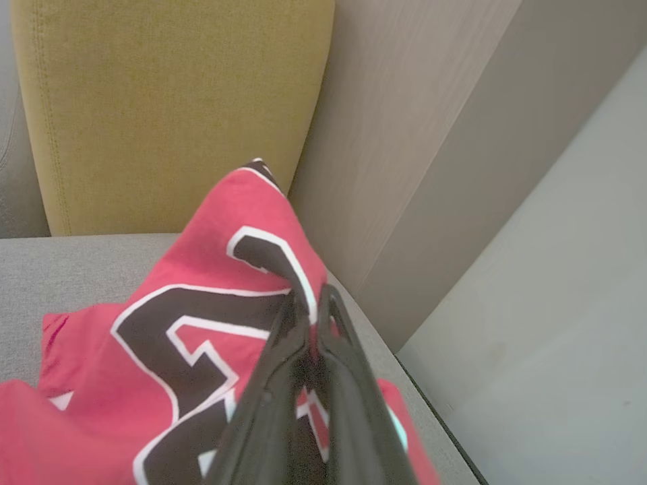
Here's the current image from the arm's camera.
* **the spot at pixel 590,446 camera range:** 400 mm.
* **depth of the spot at pixel 453,210:** 395 mm.
* **distance from the spot at pixel 71,204 to the spot at pixel 542,366:** 630 mm.
* **the spot at pixel 574,106 range from camera:** 377 mm.
* **the spot at pixel 486,172 z-depth:** 376 mm.
* **farther from camera (the spot at pixel 71,204 vs the spot at pixel 542,366):** The spot at pixel 542,366.
